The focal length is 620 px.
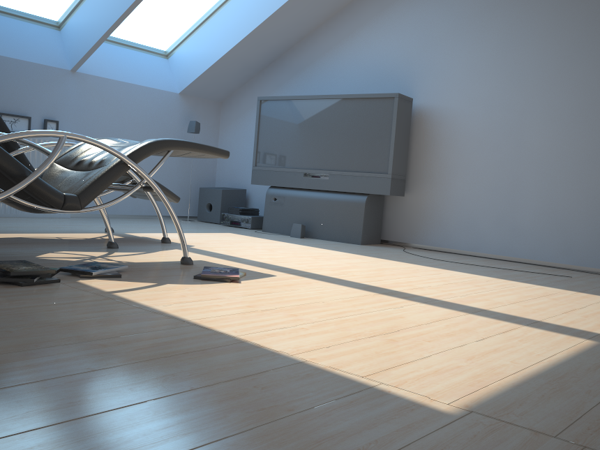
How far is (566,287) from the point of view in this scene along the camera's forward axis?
3.95 meters

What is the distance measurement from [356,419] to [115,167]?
2.27 metres

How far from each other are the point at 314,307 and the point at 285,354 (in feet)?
2.55

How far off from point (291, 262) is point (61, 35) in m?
4.02

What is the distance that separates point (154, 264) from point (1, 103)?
11.0 ft

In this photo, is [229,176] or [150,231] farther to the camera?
[229,176]

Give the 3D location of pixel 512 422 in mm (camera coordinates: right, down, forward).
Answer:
(480, 446, 1403)

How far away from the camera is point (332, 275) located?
3622 mm

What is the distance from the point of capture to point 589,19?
504 cm

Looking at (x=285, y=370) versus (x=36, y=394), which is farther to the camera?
(x=285, y=370)

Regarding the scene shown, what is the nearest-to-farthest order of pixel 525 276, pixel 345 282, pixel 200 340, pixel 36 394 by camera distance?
pixel 36 394 → pixel 200 340 → pixel 345 282 → pixel 525 276

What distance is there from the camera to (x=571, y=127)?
5.12 metres

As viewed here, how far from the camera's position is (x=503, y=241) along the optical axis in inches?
216

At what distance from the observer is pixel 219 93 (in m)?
7.64

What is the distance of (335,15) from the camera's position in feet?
22.0

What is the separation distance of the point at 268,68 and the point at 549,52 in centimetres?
329

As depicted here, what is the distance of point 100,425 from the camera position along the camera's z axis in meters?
1.20

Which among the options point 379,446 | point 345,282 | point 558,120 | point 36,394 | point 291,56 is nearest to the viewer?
point 379,446

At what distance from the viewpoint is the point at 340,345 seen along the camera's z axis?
6.51 feet

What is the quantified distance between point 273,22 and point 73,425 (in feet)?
19.4

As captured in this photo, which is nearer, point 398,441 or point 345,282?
point 398,441

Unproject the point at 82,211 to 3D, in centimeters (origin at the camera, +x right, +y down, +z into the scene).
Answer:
(-109, -7, 311)

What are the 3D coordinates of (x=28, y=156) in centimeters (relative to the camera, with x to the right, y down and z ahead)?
(-260, -66, 592)
